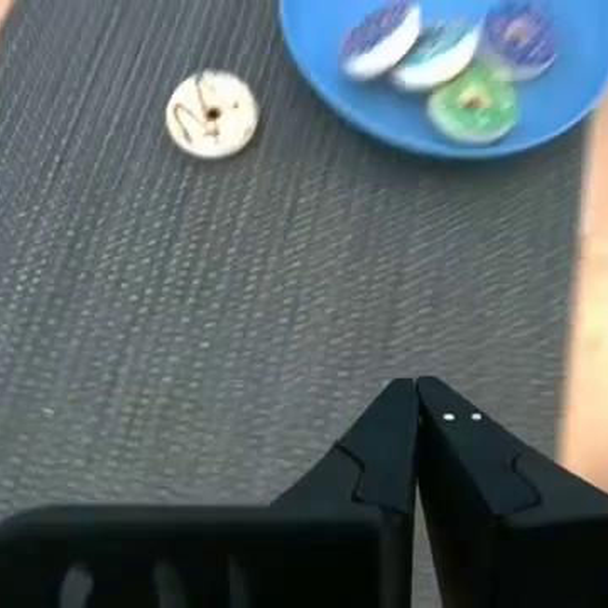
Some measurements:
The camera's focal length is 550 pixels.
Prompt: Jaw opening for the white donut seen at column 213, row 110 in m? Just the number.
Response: 0.048

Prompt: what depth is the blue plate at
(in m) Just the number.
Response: 0.295

